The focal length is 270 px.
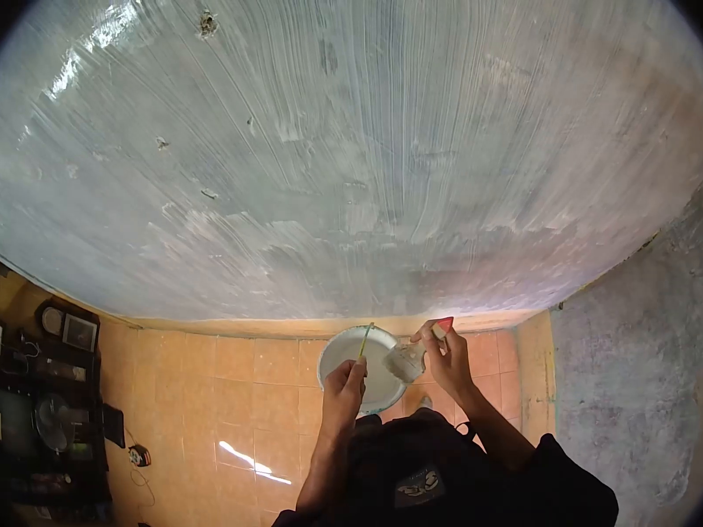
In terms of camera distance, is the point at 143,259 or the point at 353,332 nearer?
the point at 353,332

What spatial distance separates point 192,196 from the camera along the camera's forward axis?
15.43 inches

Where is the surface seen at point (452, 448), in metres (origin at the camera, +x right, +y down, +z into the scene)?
(0.214, 0.389, 0.443)

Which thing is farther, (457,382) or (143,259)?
(143,259)

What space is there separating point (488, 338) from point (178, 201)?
5.497 feet

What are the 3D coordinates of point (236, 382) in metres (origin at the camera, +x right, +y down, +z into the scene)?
(-0.707, 0.721, 1.430)

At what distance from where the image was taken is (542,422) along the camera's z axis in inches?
39.50

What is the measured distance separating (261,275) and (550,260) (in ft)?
2.66

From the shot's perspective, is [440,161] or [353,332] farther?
[353,332]

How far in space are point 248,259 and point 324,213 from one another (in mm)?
265

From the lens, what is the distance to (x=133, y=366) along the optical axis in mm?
1495

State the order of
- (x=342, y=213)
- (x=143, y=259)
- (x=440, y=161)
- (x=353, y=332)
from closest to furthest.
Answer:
1. (x=440, y=161)
2. (x=342, y=213)
3. (x=353, y=332)
4. (x=143, y=259)

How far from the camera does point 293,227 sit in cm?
49.5

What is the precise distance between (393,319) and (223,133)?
37.84 inches

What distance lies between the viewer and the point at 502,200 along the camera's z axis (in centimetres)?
40.2

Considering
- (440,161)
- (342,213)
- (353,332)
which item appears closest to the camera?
(440,161)

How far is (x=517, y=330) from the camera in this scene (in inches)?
54.48

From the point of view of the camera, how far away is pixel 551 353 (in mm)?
1033

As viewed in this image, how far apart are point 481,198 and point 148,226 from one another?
0.66 meters

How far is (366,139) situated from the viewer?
31.0 cm

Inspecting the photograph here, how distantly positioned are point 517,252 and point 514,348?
112.4 centimetres

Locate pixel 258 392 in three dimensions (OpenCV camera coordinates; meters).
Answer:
(-0.551, 0.757, 1.397)

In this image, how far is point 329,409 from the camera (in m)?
0.36
